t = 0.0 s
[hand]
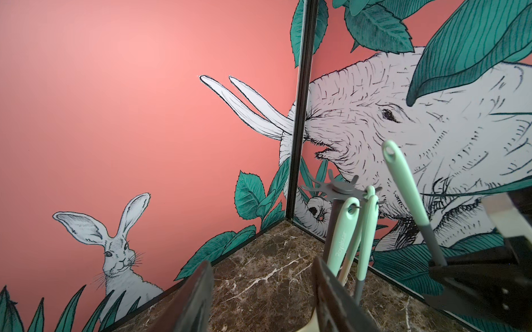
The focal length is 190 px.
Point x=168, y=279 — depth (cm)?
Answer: 56.6
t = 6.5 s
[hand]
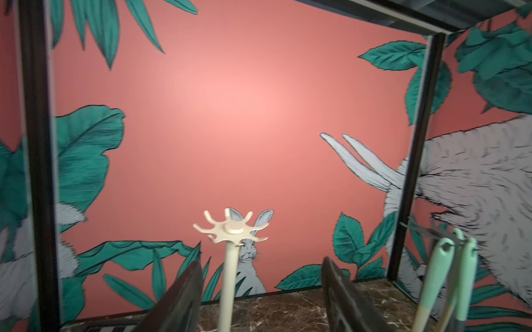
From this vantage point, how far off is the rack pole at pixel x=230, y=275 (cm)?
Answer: 25.8
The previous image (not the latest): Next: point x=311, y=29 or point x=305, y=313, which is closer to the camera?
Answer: point x=305, y=313
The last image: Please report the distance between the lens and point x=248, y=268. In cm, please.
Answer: 68.6
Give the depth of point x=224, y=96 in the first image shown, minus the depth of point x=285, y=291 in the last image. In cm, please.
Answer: -16.1
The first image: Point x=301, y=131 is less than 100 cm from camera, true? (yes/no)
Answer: yes
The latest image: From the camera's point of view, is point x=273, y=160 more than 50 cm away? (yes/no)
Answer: yes
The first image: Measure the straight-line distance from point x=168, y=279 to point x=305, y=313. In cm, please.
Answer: 39.9
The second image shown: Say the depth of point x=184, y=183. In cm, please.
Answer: 57.2
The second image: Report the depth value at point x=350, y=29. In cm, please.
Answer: 67.6
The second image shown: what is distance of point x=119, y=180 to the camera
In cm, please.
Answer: 51.5
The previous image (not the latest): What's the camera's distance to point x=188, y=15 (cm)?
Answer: 44.2
